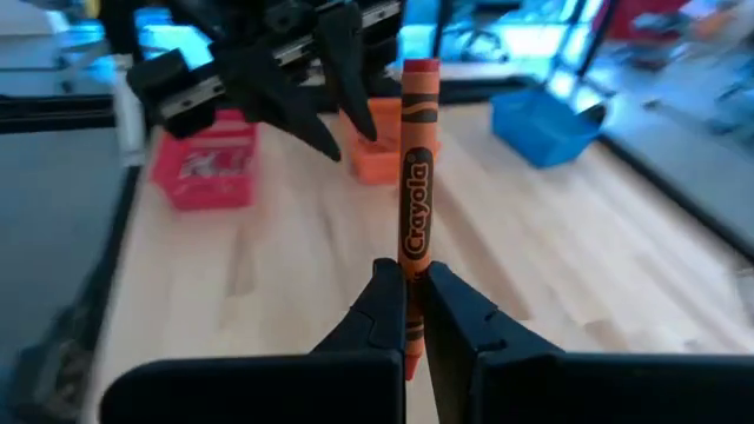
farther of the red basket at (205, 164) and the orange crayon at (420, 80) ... the red basket
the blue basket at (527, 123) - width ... 0.160 meters
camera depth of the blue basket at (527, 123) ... 0.589 meters
